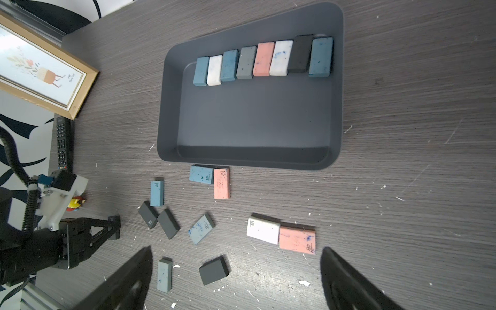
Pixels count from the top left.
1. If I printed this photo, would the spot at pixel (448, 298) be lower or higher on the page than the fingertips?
The spot at pixel (448, 298) is lower in the photo.
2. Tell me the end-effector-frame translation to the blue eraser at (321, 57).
Estimate: 4.0 inches to the right, 3.7 inches up and 7.6 inches forward.
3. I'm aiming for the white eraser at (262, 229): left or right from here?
Right, no doubt.
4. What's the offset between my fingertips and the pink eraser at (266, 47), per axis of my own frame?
Move 1.4 inches to the right, 4.2 inches up and 9.3 inches forward.
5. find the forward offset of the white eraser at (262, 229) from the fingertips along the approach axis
Still 4.4 inches.
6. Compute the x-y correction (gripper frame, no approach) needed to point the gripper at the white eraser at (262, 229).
The in-plane displacement from the gripper axis to the white eraser at (262, 229) amounts to 1.1 inches to the right and 4.2 inches down.
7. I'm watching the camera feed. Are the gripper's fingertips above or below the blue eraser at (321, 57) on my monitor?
In the camera image, the gripper's fingertips are below the blue eraser at (321, 57).
